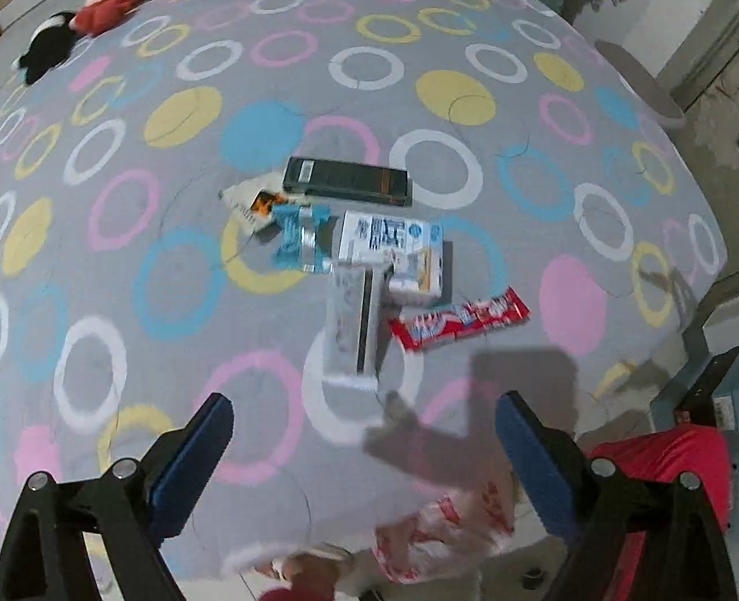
Taking the surface at column 149, row 394 as the reference, how far behind it is the surface at column 178, row 202 in depth? Use a full sentence. -> The surface at column 178, row 202 is farther from the camera than the surface at column 149, row 394 by 0.06 m.
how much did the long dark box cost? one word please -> unknown
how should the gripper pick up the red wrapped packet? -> grip it gently around the middle so the wrapper and whatever's inside don't get crushed.
Compare the depth of the surface at column 175, row 247 and the surface at column 373, row 84; which is closer to the camera? Use a full sentence. -> The surface at column 175, row 247 and the surface at column 373, row 84 differ in depth, and the closer of them is the surface at column 175, row 247.
In terms of depth, which comes first from the camera: the bed located at column 82, row 235 or the surface at column 194, row 549? Use a full sentence. -> Measured from the camera, the closer of the bed located at column 82, row 235 and the surface at column 194, row 549 is the surface at column 194, row 549.
Looking at this photo, is the surface at column 428, row 584 or the surface at column 88, row 326 farther from where the picture was taken? Use a full sentence. -> Given the surface at column 428, row 584 and the surface at column 88, row 326, the farther one from the lens is the surface at column 428, row 584.
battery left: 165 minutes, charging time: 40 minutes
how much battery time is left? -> there are 165 minutes of battery left.
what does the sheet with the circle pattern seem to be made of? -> it looks like it's made of fabric.
